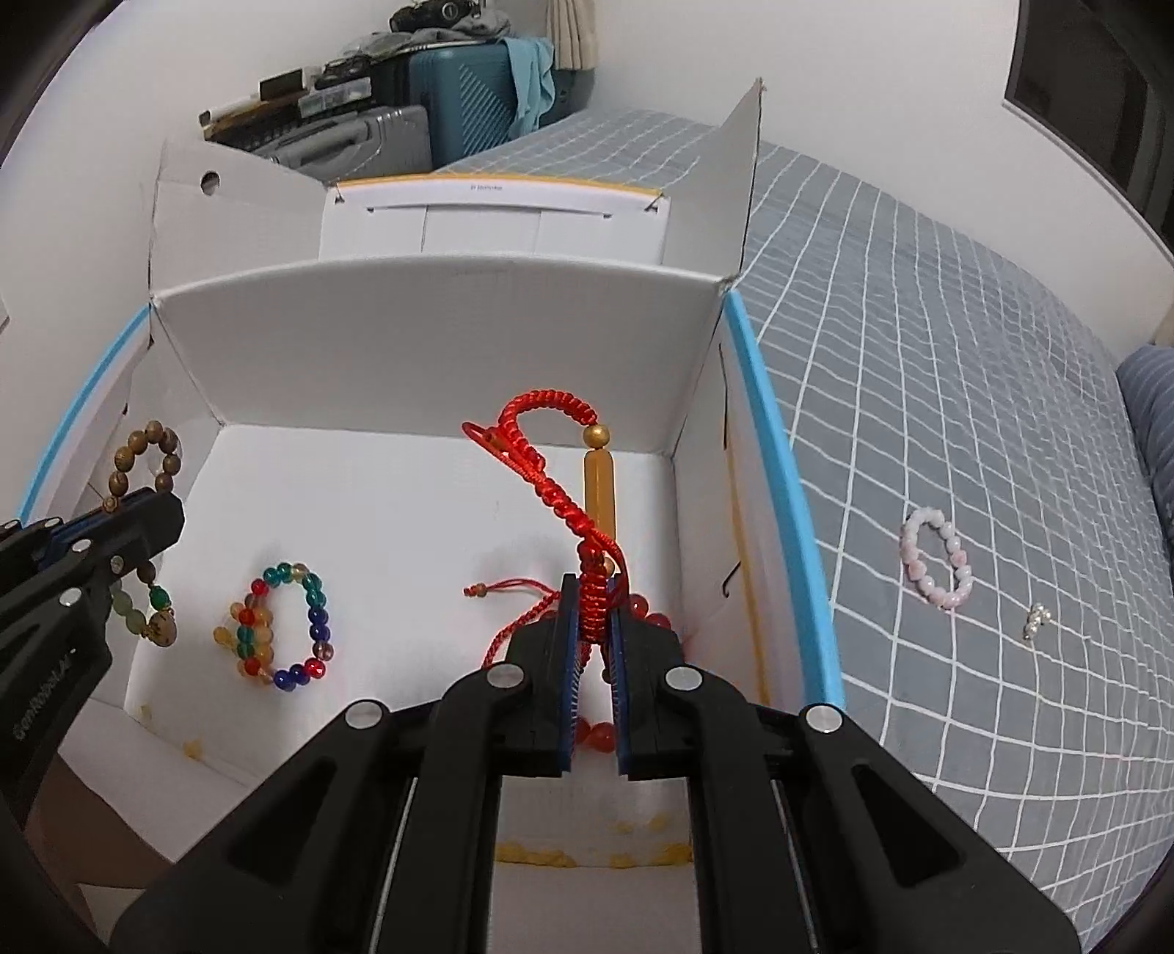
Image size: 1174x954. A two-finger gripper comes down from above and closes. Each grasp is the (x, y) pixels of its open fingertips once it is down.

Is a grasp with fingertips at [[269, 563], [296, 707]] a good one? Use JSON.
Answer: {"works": true}

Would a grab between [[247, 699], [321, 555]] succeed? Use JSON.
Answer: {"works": true}

